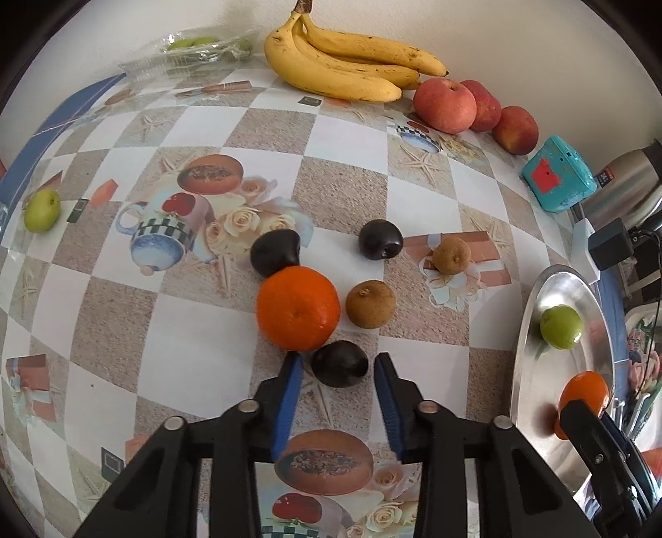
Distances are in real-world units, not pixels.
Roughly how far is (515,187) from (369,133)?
19.1cm

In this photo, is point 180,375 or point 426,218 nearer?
point 180,375

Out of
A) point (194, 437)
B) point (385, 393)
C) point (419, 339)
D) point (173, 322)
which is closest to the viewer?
point (194, 437)

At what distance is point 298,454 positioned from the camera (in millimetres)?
112

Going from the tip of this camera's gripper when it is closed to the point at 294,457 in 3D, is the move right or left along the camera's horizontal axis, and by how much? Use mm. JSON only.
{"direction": "left", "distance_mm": 21}

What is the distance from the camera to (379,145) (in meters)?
0.19

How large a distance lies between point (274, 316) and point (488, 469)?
99 mm

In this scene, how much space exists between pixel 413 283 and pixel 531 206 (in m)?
0.23

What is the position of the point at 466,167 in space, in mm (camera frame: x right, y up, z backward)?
(135, 128, -214)

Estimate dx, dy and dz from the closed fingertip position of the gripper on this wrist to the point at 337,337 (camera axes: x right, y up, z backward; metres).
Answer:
(0.001, 0.009, -0.007)

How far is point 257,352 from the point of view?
126mm

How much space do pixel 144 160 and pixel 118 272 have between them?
104 millimetres

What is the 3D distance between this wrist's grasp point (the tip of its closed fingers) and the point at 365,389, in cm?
2.5

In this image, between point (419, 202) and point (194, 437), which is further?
point (419, 202)

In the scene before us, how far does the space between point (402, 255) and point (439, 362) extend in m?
0.07

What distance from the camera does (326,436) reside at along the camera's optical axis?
118 millimetres

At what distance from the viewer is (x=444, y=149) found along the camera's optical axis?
0.22 m

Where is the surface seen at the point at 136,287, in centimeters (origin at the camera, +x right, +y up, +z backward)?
(-12.2, 0.3, -12.1)

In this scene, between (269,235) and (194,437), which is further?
(269,235)

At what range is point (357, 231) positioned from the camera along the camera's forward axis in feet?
0.53

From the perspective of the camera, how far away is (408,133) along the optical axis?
21.1cm

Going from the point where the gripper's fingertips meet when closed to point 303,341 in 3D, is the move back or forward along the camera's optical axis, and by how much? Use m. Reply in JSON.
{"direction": "back", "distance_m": 0.022}

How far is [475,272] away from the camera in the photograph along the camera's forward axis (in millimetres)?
171

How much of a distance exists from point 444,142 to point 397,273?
0.593 ft

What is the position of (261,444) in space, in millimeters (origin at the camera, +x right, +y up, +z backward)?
(-22, -45, -63)

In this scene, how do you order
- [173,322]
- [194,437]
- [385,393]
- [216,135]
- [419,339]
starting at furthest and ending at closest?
[216,135], [419,339], [173,322], [385,393], [194,437]

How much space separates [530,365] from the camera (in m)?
0.16
